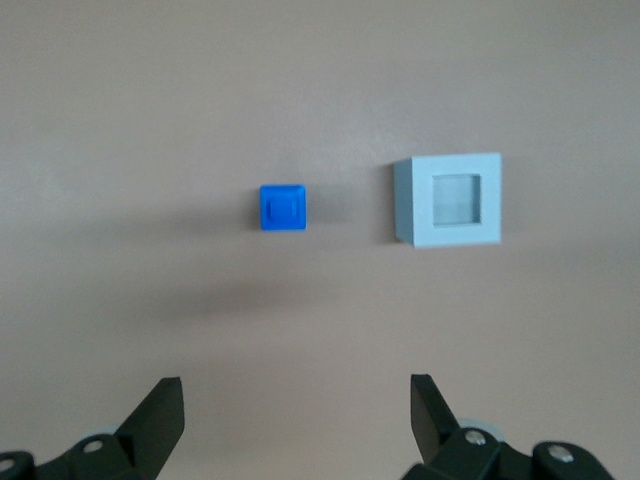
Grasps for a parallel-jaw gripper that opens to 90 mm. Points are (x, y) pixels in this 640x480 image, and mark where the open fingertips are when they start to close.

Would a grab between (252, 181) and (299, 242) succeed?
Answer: Yes

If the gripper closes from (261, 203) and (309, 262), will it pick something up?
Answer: No

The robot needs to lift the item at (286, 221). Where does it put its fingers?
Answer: [[253, 207], [315, 206]]

